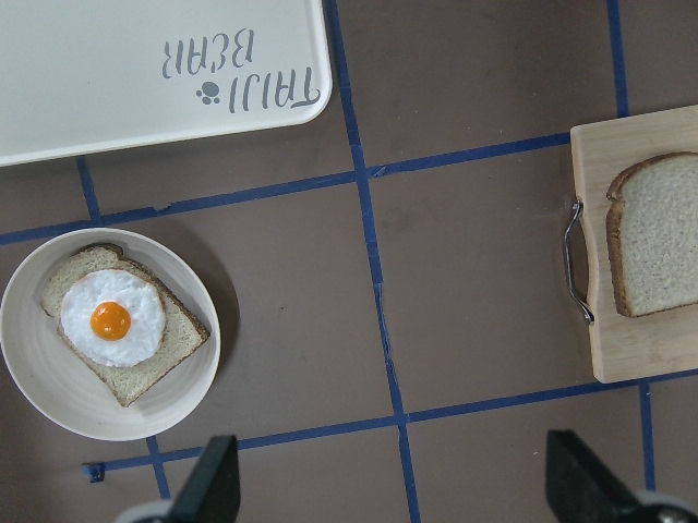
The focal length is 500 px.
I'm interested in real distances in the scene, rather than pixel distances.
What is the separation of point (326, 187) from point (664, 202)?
0.967 feet

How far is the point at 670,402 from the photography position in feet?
1.611

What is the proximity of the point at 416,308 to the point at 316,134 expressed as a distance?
0.184 m

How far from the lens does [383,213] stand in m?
0.460

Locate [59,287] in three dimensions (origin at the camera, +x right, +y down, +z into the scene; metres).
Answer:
(-0.267, 0.026, 0.454)

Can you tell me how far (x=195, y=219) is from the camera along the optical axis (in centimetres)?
46.1

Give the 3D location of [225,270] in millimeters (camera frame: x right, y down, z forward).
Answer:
(-121, 12, 469)

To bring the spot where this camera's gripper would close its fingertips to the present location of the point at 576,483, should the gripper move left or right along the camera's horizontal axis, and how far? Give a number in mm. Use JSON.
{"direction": "right", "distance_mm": 45}

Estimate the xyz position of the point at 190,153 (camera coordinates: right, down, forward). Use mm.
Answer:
(-148, -94, 451)

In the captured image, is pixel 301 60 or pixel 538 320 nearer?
pixel 301 60

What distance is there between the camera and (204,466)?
4.93 inches

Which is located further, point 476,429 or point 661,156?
point 476,429

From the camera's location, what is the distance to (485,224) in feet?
1.517

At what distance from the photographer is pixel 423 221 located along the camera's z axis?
1.514ft

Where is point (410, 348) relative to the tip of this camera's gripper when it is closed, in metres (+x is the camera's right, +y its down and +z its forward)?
(0.042, 0.026, 0.321)

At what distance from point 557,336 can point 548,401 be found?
6.6 cm

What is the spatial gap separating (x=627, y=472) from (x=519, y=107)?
0.376 m

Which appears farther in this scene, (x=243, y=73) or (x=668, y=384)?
(x=668, y=384)

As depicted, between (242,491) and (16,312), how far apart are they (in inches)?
10.78

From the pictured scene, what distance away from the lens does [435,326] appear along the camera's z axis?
0.478 meters

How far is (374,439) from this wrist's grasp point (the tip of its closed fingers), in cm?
35.7

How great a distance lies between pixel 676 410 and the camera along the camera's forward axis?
0.493 metres

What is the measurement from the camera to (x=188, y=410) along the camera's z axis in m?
0.465

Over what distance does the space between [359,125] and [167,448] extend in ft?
1.193

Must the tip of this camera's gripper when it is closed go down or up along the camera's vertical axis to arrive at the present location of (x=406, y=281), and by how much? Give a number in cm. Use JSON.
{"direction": "up", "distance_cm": 3.8}
